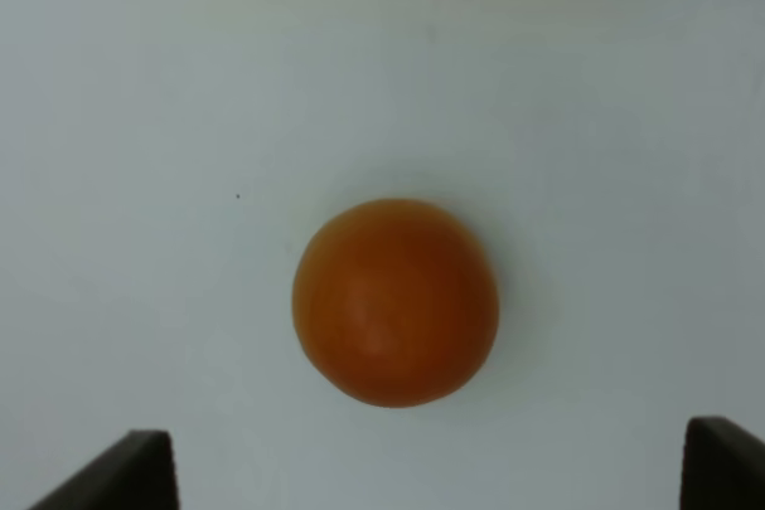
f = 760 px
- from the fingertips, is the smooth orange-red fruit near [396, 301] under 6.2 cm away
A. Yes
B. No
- B.
